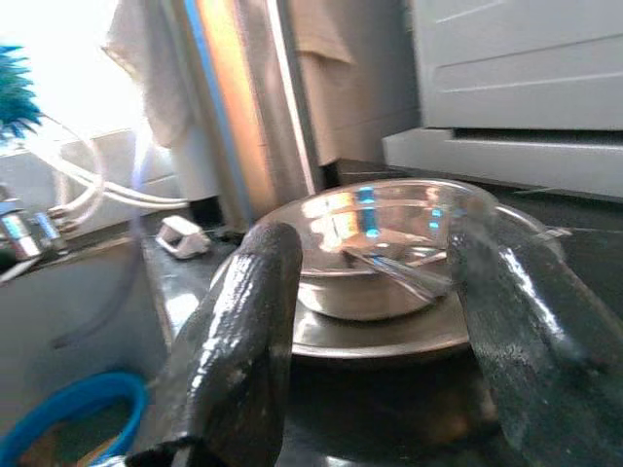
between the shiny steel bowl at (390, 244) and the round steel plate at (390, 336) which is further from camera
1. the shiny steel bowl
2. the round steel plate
1.
